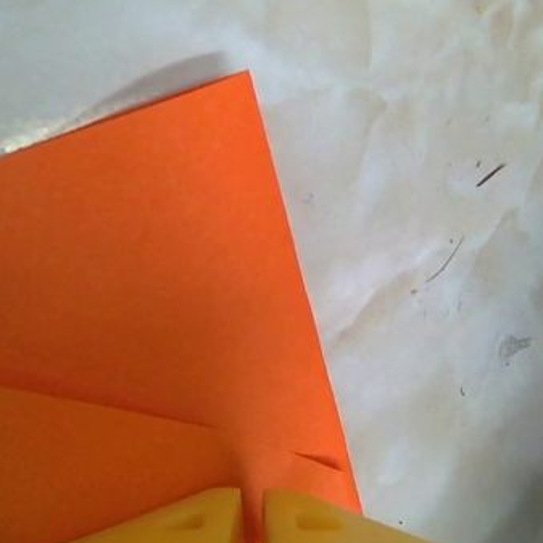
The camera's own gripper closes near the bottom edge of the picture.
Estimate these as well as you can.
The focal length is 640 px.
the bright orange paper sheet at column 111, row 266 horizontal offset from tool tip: 1.7 cm left
